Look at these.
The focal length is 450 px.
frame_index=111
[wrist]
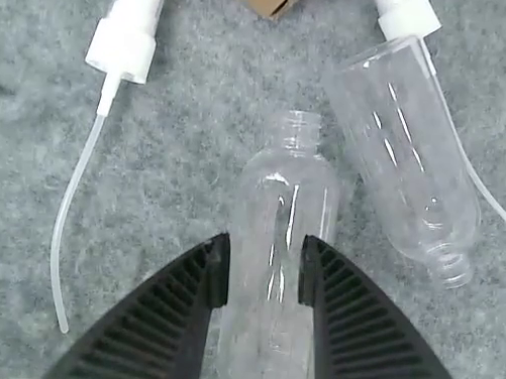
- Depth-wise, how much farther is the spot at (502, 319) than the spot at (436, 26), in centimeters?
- The spot at (502, 319) is farther by 3.9 centimetres.
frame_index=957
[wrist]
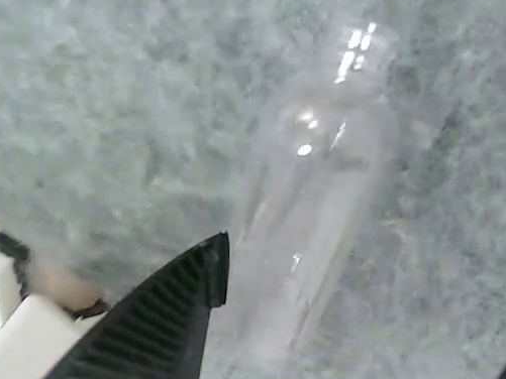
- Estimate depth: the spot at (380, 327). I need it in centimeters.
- Roughly 19.8 centimetres from the viewpoint.
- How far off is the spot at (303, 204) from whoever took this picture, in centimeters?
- 17.3 centimetres from the camera.
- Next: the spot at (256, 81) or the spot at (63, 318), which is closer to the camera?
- The spot at (256, 81) is closest.
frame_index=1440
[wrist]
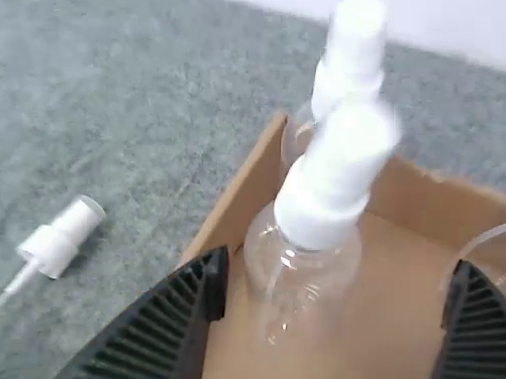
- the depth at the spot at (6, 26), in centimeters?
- The camera is 36.6 centimetres from the spot at (6, 26).
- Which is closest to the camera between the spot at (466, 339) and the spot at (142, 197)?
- The nearer one is the spot at (466, 339).
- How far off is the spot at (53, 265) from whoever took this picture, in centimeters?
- It's about 23.9 centimetres away.
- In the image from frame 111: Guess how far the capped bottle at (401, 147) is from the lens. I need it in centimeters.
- Maybe 21.3 centimetres.
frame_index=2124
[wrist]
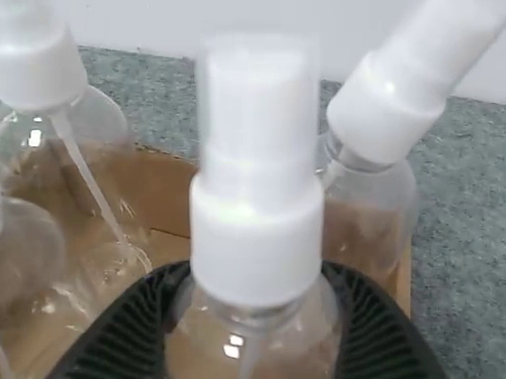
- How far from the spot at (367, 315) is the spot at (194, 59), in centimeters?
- The distance is about 27.0 centimetres.
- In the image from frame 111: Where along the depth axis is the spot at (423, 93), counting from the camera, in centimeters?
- The camera is 21.0 centimetres from the spot at (423, 93).
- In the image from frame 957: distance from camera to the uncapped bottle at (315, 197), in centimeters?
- Maybe 17.0 centimetres.
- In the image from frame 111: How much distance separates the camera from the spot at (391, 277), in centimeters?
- That's 22.0 centimetres.
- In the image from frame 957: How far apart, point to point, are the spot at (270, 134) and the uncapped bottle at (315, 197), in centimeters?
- roughly 2.9 centimetres
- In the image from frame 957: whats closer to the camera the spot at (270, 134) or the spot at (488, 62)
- The spot at (488, 62) is in front.
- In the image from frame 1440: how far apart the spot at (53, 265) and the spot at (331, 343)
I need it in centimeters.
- Approximately 14.8 centimetres.
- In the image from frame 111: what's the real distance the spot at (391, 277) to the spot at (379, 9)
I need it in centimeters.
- I get 12.7 centimetres.
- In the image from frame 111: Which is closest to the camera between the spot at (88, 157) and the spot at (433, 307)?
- Should be the spot at (88, 157).
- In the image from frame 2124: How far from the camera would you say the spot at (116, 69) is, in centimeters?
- Maybe 32.4 centimetres.
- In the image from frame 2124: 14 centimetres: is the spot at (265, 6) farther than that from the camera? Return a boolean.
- true
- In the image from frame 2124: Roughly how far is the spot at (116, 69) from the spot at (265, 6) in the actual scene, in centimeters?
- ~11.4 centimetres
